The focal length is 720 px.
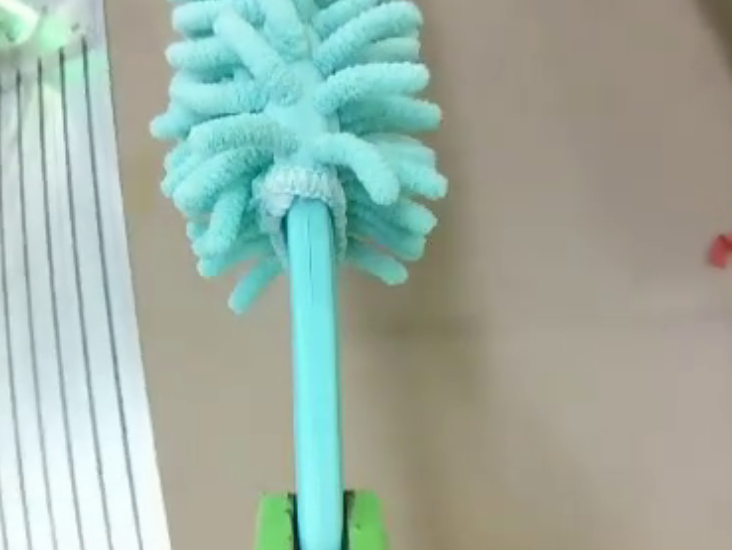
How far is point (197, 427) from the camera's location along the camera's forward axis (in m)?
0.419

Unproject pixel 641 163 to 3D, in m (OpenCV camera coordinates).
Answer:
(0.163, -0.066, 0.400)

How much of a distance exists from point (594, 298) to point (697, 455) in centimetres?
10.4

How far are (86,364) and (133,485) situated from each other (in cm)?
12.0

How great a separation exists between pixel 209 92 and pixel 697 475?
32.5 centimetres

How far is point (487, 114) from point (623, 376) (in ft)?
0.573

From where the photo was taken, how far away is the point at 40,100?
69.5cm

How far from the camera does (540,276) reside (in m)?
0.398

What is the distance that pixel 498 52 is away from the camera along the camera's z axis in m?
0.438

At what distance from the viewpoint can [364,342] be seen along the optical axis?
410mm

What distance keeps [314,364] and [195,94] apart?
69mm

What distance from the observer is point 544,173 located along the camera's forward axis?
16.22 inches

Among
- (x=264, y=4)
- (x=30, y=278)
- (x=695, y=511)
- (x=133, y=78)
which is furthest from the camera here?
(x=30, y=278)

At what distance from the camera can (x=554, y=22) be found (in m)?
0.435

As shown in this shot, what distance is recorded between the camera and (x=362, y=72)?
0.156m

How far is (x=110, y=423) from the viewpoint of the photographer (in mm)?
583

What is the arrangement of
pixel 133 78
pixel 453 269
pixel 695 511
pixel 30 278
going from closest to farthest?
pixel 695 511, pixel 453 269, pixel 133 78, pixel 30 278

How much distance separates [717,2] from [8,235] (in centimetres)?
65.7

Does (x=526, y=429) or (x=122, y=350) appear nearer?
(x=526, y=429)

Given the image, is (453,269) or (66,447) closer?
(453,269)

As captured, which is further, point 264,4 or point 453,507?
point 453,507

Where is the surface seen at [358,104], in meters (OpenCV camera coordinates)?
(-0.001, -0.039, 0.160)

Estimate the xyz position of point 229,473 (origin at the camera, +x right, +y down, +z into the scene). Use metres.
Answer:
(-0.080, 0.117, 0.408)
